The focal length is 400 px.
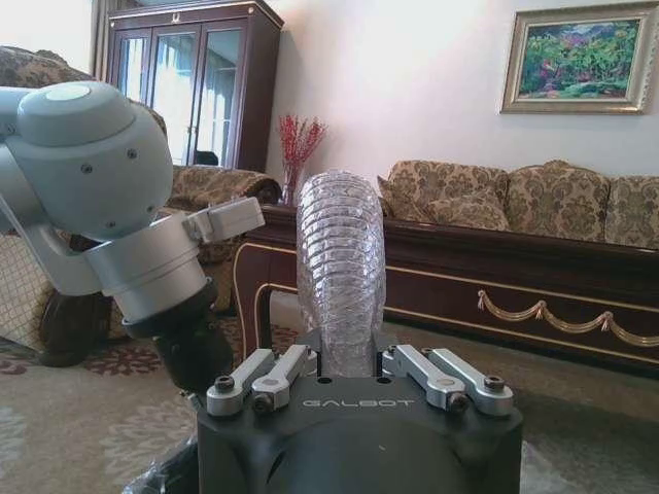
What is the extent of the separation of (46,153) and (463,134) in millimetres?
2900

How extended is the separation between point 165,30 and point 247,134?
118.3 centimetres

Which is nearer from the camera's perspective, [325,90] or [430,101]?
[430,101]

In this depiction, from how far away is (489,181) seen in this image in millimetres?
2453

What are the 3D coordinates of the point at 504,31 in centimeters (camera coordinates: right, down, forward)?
(120.0, -146.1, 267.1)

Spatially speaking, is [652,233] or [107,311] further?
[652,233]

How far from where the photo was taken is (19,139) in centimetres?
23.2

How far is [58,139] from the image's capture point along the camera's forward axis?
0.229 meters

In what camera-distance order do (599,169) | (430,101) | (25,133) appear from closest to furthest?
(25,133), (599,169), (430,101)

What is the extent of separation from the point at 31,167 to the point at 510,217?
2513 mm

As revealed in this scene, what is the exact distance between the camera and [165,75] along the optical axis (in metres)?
3.363

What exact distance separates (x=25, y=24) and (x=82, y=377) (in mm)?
3261

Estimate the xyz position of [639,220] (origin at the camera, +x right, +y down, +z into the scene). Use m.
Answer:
(1.673, -0.153, 2.118)

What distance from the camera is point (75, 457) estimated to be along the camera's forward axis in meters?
0.735

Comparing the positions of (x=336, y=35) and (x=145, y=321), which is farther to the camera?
(x=336, y=35)

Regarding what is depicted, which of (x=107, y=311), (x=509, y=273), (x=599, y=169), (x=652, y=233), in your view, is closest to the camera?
(x=509, y=273)

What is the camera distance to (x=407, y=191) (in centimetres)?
260.9

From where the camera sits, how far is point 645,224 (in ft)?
6.900

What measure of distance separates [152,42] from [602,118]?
3415 millimetres

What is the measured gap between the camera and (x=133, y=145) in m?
0.247

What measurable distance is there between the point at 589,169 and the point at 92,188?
293.0cm

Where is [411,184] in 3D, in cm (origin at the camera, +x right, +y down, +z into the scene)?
(56.3, -42.1, 261.4)

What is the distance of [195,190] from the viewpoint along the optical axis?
5.934ft
